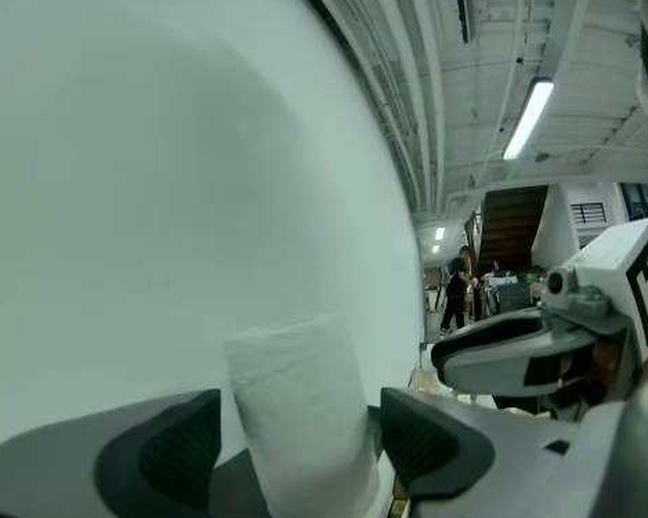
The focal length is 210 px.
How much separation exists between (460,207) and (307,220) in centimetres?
454.8

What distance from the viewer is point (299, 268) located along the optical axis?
0.758 feet

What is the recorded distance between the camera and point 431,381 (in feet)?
3.25

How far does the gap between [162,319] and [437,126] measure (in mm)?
2423

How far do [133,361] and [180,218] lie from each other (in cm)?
8.9

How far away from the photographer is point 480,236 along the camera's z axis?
179.44 inches

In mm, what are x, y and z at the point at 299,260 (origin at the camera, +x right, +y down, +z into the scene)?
(-28, 1, 234)

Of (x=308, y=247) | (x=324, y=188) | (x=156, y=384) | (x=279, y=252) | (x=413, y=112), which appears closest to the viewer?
(x=156, y=384)

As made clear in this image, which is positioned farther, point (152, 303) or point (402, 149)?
point (402, 149)

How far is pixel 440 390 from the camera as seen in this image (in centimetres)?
86.3

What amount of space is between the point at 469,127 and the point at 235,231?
2863 mm

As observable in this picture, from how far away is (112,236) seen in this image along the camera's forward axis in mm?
76

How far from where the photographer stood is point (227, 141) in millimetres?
165

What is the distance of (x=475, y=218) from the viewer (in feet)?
14.96

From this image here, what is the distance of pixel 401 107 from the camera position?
1.60 meters

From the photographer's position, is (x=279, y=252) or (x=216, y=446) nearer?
(x=216, y=446)

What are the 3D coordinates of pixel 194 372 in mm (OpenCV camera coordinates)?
(-79, 68, 101)
